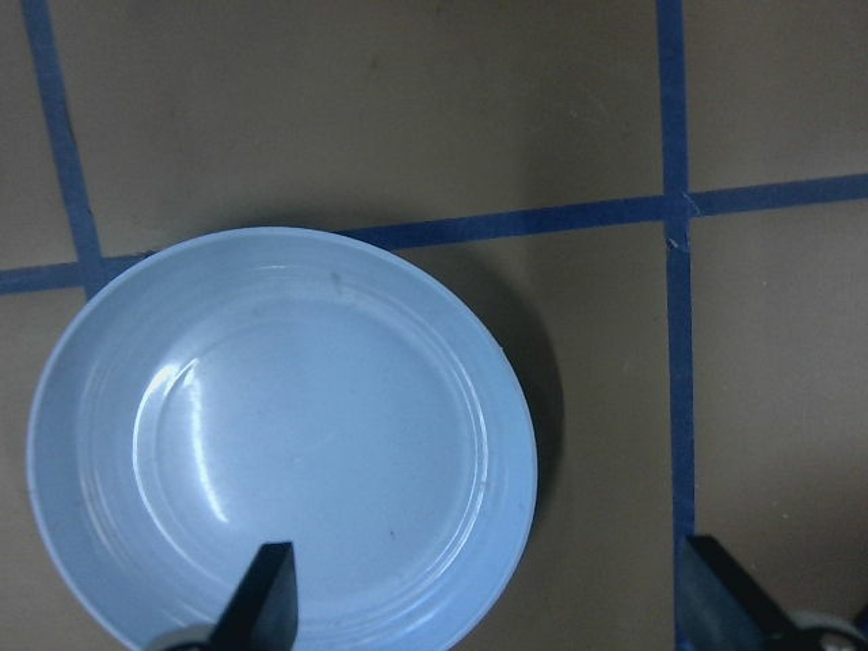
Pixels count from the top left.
Would you say the blue plate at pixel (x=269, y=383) is left or right of the gripper?
Answer:
left
By how much should the gripper move forward to bring its tips level with the blue plate?
Answer:
around 105 mm
wrist view, how much up or down to line the jaws with the blue plate?
Answer:
up by 25 mm
